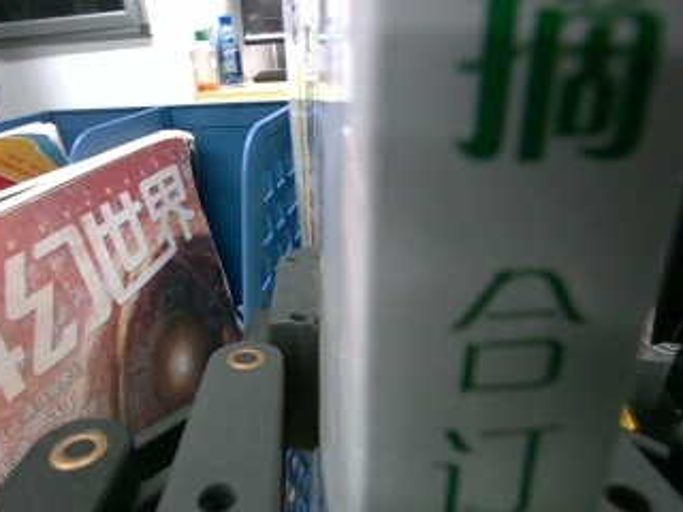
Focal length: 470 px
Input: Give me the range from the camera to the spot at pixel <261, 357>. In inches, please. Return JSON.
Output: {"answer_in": 3.0}
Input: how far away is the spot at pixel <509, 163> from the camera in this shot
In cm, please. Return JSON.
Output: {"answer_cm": 3.6}
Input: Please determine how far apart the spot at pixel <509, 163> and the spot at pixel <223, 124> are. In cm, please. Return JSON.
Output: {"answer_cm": 25.1}
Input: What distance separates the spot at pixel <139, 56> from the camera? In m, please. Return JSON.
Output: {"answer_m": 1.384}
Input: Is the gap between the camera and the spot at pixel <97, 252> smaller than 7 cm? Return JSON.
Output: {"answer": false}
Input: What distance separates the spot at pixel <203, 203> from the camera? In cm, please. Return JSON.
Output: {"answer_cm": 28.0}
